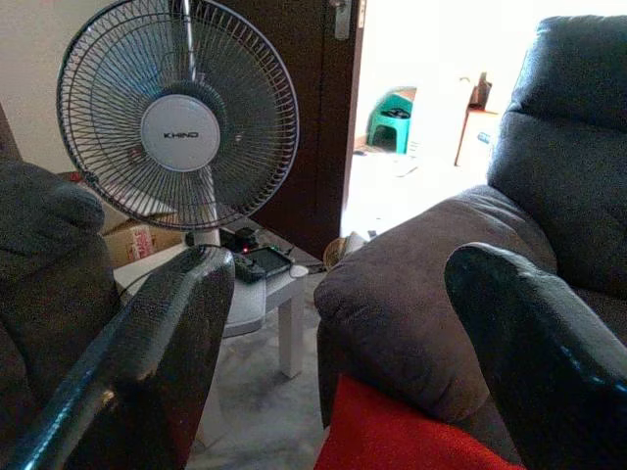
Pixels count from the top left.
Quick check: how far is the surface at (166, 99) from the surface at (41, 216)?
403 mm
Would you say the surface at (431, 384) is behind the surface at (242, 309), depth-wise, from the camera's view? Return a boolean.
false
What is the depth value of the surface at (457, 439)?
479 mm
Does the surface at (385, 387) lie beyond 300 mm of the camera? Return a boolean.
true
